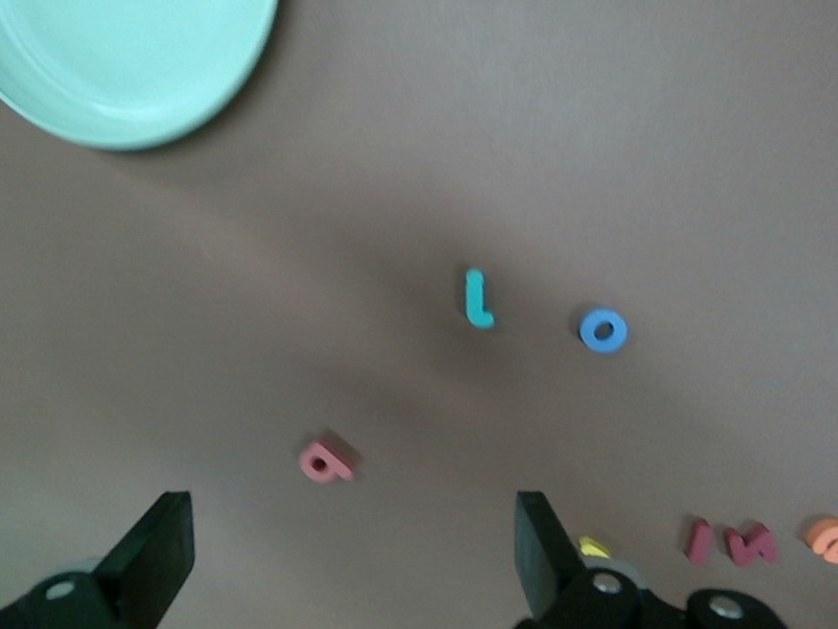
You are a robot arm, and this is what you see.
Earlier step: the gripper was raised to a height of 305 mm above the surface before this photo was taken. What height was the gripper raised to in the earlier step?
It was raised to 305 mm above the surface.
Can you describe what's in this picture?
A mint-green round dish and several small colourful letter-shaped pieces lie on a grey-brown surface, with two black gripper fingers at the bottom edge.
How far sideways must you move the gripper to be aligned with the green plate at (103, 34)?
15.0 cm to the left.
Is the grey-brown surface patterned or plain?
Mostly plain, with soft shadows
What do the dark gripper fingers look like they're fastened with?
Metal screws or bolts
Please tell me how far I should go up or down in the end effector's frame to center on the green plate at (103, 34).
19.5 cm up.
